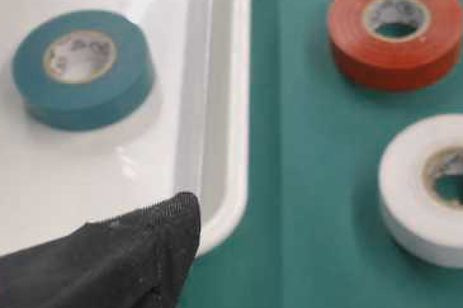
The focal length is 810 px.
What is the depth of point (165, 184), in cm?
39.9
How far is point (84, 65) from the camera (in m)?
0.426
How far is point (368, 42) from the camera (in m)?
0.425
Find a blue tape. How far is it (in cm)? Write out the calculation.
Location: (83, 65)
Edges: (19, 91), (147, 49)
Size in the image = sqrt((147 - 19)**2 + (91 - 49)**2) = 135 px
Actual size ~ 6.7 cm
Depth = focal length * actual size / size in the image = 810 * 6.7 / 135 = 40.2 cm
